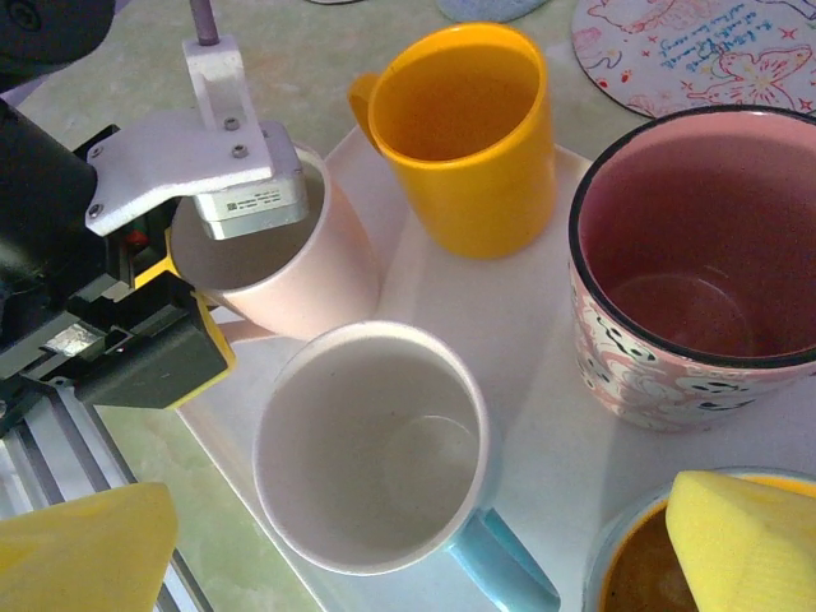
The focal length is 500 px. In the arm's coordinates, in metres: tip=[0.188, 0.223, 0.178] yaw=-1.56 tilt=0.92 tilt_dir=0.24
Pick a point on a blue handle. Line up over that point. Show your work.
Blue handle: pixel (506, 562)
Where the gripper would land: (487, 519)
Error right in the picture ≈ 0.006 m
Error up in the picture ≈ -0.012 m
Picture right, in the arm's axes = (cos(yaw), sin(yaw)) = (cos(-1.56), sin(-1.56)) = (0.011, -1.000)
Picture up, in the arm's axes = (-sin(yaw), cos(yaw)) = (1.000, 0.011)
Move = error right × picture right + error up × picture up = 0.006 × (0.011, -1.000) + (-0.012) × (1.000, 0.011) = (-0.012, -0.006) m
Target = tip + move = (0.188, 0.223) + (-0.012, -0.006) = (0.176, 0.217) m
Distance to move = √((-0.012)² + (-0.006)²) = 0.013 m
Lined up before moving (within 0.02 m)? 0.013 < 0.02, so yes
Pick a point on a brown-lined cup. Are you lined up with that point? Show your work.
Brown-lined cup: pixel (644, 575)
Where the gripper would land: (487, 519)
Error right in the picture ≈ 0.050 m
Error up in the picture ≈ -0.020 m
Picture right, in the arm's axes = (cos(yaw), sin(yaw)) = (cos(-1.56), sin(-1.56)) = (0.011, -1.000)
Picture up, in the arm's axes = (-sin(yaw), cos(yaw)) = (1.000, 0.011)
Move = error right × picture right + error up × picture up = 0.050 × (0.011, -1.000) + (-0.020) × (1.000, 0.011) = (-0.019, -0.050) m
Target = tip + move = (0.188, 0.223) + (-0.019, -0.050) = (0.169, 0.173) m
Distance to move = √((-0.019)² + (-0.050)²) = 0.053 m
Lined up (within 0.02 m)? 0.053 ≥ 0.02, so no
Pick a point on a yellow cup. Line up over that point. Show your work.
Yellow cup: pixel (466, 128)
Where the gripper would land: (487, 519)
Error right in the picture ≈ -0.003 m
Error up in the picture ≈ 0.211 m
Picture right, in the arm's axes = (cos(yaw), sin(yaw)) = (cos(-1.56), sin(-1.56)) = (0.011, -1.000)
Picture up, in the arm's axes = (-sin(yaw), cos(yaw)) = (1.000, 0.011)
Move = error right × picture right + error up × picture up = -0.003 × (0.011, -1.000) + 0.211 × (1.000, 0.011) = (0.211, 0.005) m
Target = tip + move = (0.188, 0.223) + (0.211, 0.005) = (0.399, 0.228) m
Distance to move = √(0.211² + 0.005²) = 0.211 m
Lined up before moving (within 0.02 m)? 0.211 ≥ 0.02, so no
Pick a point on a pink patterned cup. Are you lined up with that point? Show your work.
Pink patterned cup: pixel (695, 268)
Where the gripper would land: (487, 519)
Error right in the picture ≈ 0.098 m
Error up in the picture ≈ 0.111 m
Picture right, in the arm's axes = (cos(yaw), sin(yaw)) = (cos(-1.56), sin(-1.56)) = (0.011, -1.000)
Picture up, in the arm's axes = (-sin(yaw), cos(yaw)) = (1.000, 0.011)
Move = error right × picture right + error up × picture up = 0.098 × (0.011, -1.000) + 0.111 × (1.000, 0.011) = (0.112, -0.097) m
Target = tip + move = (0.188, 0.223) + (0.112, -0.097) = (0.300, 0.126) m
Distance to move = √(0.112² + (-0.097)²) = 0.148 m
Lined up (within 0.02 m)? 0.148 ≥ 0.02, so no
